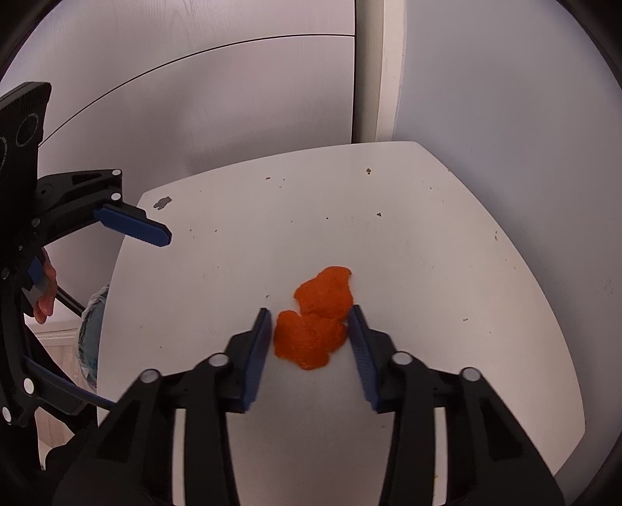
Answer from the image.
depth to the spot at pixel [331, 54]: 23.2 cm
the spot at pixel [234, 299] depth estimate: 13.7 cm
the spot at pixel [264, 405] depth from viewpoint: 10.2 cm
deeper of the spot at pixel [210, 234] and the spot at pixel [137, 428]: the spot at pixel [210, 234]
camera-to-spot at pixel [223, 273] distance: 14.8 cm
